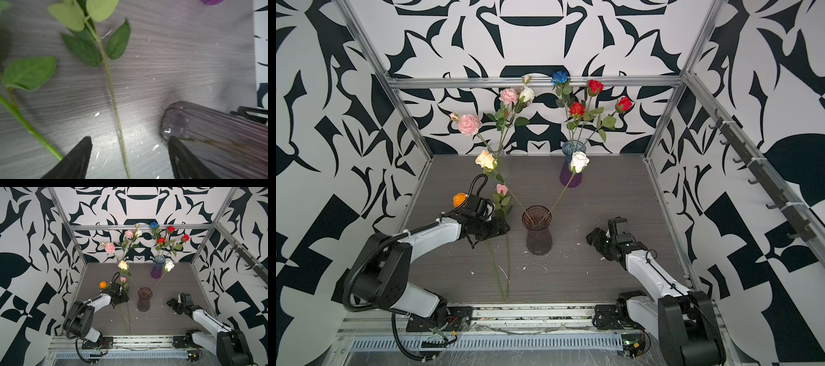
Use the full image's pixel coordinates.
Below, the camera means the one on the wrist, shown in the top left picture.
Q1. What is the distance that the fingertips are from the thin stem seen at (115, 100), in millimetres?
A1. 78

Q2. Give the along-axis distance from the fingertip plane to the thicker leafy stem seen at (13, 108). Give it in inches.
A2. 1.0

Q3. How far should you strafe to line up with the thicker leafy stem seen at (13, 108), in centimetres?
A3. 12.2 left

